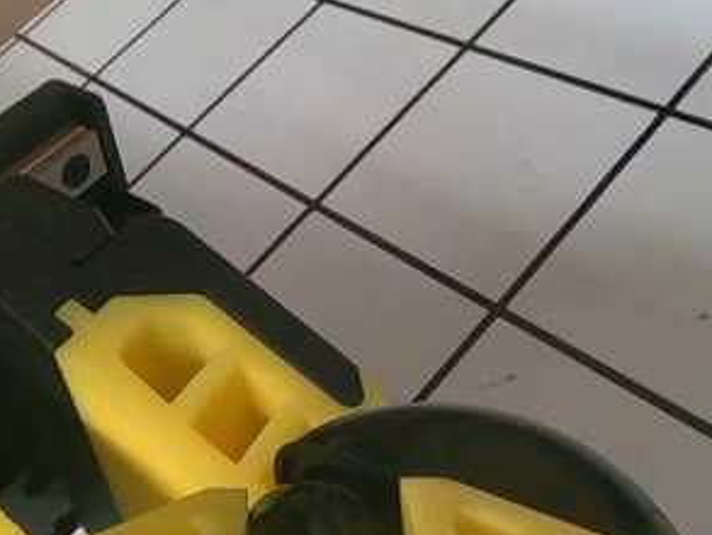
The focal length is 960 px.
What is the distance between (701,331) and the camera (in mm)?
299

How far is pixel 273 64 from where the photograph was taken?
468 mm

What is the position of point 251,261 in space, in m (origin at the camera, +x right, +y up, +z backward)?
(-0.043, 0.003, -0.391)

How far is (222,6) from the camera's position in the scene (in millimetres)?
518

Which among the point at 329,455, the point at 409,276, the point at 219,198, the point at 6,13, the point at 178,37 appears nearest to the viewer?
the point at 329,455

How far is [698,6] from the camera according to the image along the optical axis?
1.251ft

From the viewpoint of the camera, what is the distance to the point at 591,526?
0.093 metres

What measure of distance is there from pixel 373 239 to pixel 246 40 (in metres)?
0.170

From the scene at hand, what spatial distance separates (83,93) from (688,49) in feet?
0.925

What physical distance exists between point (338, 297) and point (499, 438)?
264 millimetres

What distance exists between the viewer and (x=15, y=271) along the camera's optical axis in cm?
12.4

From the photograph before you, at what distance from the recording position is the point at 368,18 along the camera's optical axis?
18.10 inches

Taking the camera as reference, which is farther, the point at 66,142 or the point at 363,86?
the point at 363,86

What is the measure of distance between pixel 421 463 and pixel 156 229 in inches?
2.13

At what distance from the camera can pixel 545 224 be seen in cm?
34.6

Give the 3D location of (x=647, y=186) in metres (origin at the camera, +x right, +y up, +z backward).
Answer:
(0.101, 0.029, -0.338)

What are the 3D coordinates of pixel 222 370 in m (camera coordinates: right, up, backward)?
(-0.017, -0.013, -0.121)

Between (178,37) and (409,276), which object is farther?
(178,37)

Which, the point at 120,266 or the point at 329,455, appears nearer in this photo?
the point at 329,455

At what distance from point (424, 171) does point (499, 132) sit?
3.3cm

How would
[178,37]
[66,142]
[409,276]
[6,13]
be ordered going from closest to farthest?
1. [66,142]
2. [409,276]
3. [178,37]
4. [6,13]

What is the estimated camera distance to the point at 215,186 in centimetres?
42.8

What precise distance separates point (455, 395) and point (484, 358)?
16 mm
